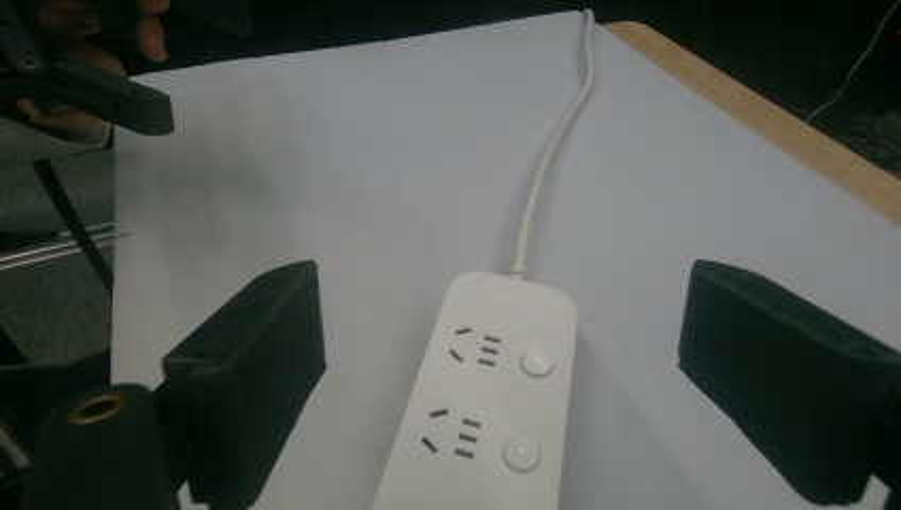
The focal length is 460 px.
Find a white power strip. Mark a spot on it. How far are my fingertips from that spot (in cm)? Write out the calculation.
Where the fingertips would meet: at (486, 281), depth ≈ 11.2 cm
White power strip: at (477, 451), depth ≈ 18.6 cm
Forward = object depth − fingertip depth = 18.6 − 11.2 = 7.4 cm
Right of the fingertips ≈ 0.2 cm
Down from the fingertips ≈ 7.3 cm
Straight-line distance = √(forward² + right² + down²) = √(7.4² + 0.2² + 7.3²) = 10.4 cm
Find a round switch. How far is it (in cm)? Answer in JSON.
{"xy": [521, 447], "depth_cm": 18.7}
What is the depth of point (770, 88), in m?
1.664
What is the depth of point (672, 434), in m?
0.227
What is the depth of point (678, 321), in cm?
27.3
